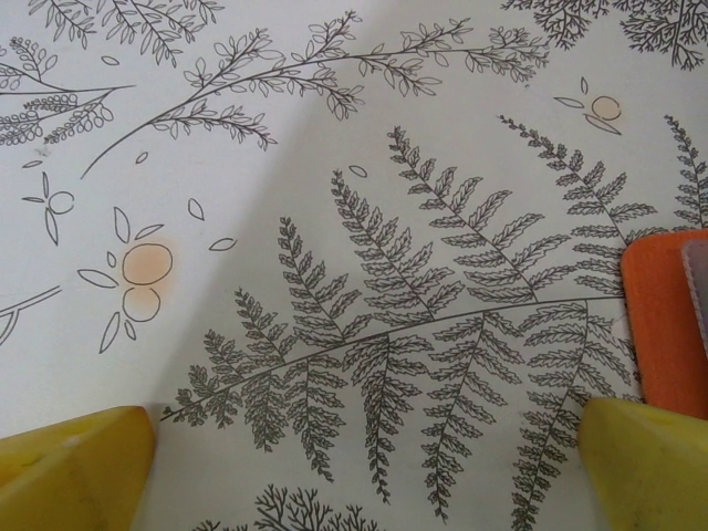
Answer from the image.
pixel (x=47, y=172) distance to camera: 11.5 cm
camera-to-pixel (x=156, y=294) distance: 10.6 cm
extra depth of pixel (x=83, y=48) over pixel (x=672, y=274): 2.6 cm
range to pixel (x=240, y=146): 11.5 cm
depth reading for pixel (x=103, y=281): 10.7 cm
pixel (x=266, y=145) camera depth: 11.4 cm
